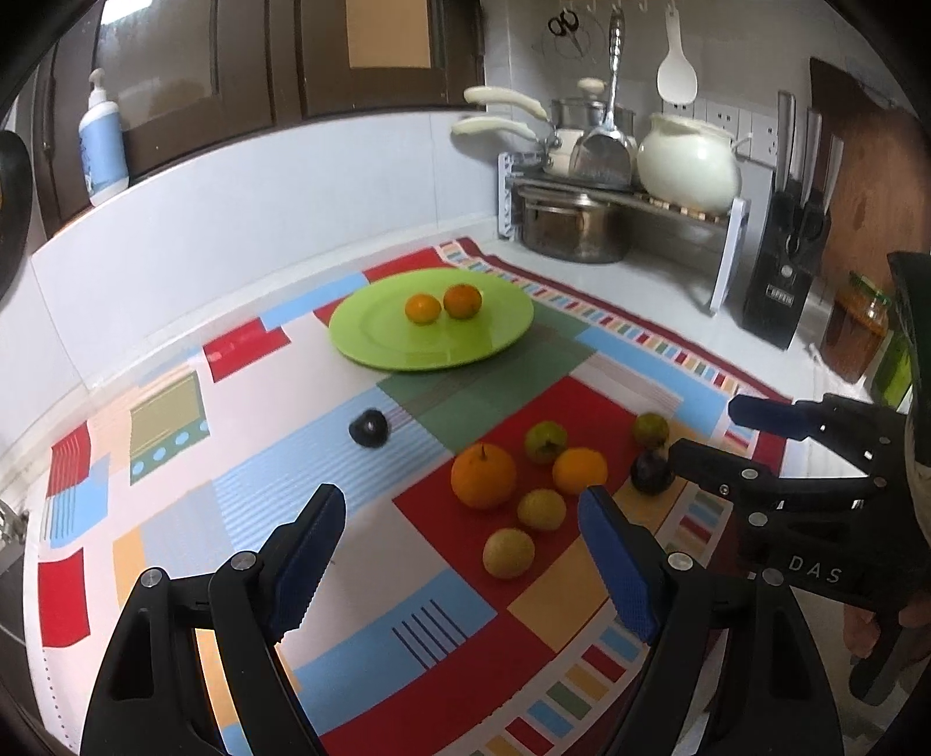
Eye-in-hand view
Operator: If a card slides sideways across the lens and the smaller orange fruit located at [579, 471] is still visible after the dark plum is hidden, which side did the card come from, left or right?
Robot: Left.
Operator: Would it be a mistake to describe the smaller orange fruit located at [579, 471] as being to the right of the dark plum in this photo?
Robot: No.
